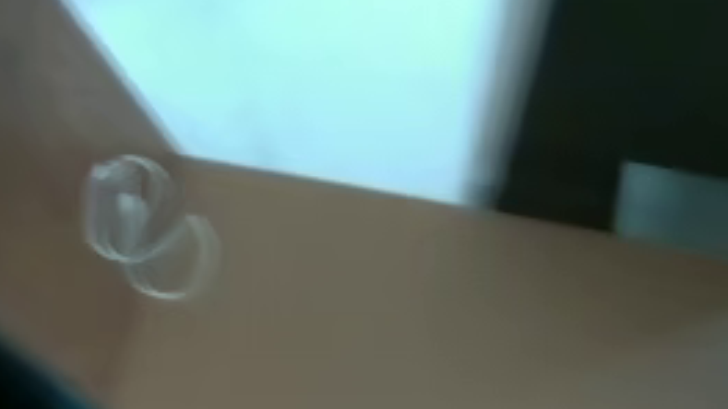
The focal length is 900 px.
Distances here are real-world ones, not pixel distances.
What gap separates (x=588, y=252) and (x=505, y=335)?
13.6 cm

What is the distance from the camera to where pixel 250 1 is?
70.0cm

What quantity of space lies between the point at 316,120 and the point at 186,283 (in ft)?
0.968

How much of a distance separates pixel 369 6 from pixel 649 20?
0.648 ft

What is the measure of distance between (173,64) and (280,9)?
189 mm

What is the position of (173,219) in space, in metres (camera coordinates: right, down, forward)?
(-0.243, 0.019, 1.113)

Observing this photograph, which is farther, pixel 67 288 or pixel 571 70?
pixel 67 288

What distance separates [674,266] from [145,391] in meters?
0.623

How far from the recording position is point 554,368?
3.400 ft

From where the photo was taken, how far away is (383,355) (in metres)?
1.052

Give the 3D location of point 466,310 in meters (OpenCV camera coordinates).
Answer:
(0.112, 0.123, 1.061)

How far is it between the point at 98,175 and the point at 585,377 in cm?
57.3

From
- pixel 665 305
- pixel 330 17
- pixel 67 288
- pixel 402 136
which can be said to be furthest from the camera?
pixel 665 305

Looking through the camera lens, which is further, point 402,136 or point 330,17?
point 402,136

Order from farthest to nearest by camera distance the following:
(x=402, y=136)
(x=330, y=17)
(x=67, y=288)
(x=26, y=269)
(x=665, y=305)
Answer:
(x=665, y=305)
(x=402, y=136)
(x=67, y=288)
(x=26, y=269)
(x=330, y=17)

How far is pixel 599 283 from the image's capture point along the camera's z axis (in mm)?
1062

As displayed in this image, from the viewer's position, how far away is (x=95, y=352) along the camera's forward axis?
0.974 metres

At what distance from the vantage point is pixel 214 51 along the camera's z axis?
2.650 feet

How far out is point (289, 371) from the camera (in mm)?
1051

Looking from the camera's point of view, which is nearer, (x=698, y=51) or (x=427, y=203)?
(x=698, y=51)

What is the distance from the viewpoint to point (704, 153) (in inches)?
36.32

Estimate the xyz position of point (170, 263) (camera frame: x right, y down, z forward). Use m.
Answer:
(-0.243, 0.074, 1.096)

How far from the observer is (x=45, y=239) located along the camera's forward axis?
792 millimetres
